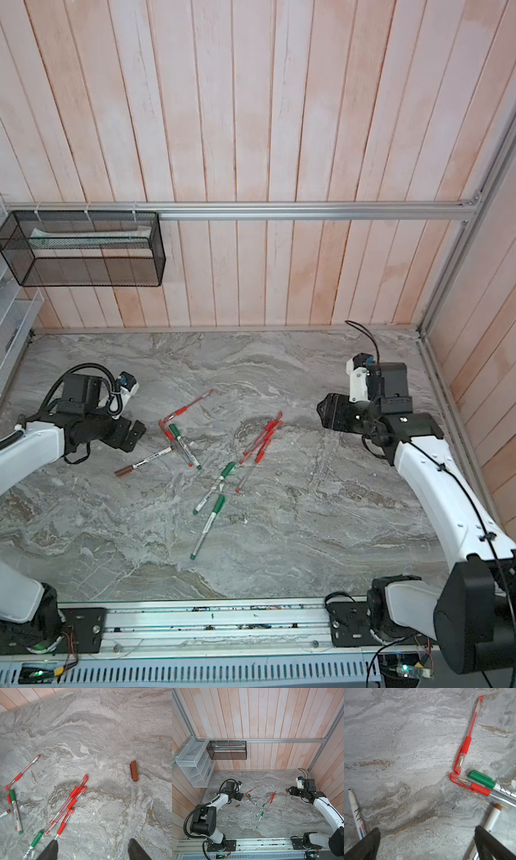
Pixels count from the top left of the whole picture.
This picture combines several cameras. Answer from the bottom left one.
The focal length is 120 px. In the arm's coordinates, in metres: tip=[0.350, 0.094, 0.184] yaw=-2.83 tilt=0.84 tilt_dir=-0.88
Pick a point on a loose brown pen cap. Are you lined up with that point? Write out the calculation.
Loose brown pen cap: at (133, 770)
Where the gripper would land if lowered vertically: (122, 828)
Offset right in the picture ~ 0.033 m
Offset up in the picture ~ 0.109 m
Picture right, in the arm's axes = (cos(yaw), sin(yaw)) = (cos(-2.83), sin(-2.83)) = (-0.952, -0.307)
Picture up, in the arm's axes = (-sin(yaw), cos(yaw)) = (0.307, -0.952)
Move = offset right * picture right + offset up * picture up = 0.033 * (-0.952, -0.307) + 0.109 * (0.307, -0.952) = (0.002, -0.114) m
Goal = tip + move = (0.350, 0.094) + (0.002, -0.114) = (0.352, -0.020) m
Length of the move = sqrt(0.002**2 + (-0.114)**2) = 0.114 m
Lined up (within 0.02 m)? 0.114 >= 0.02, so no
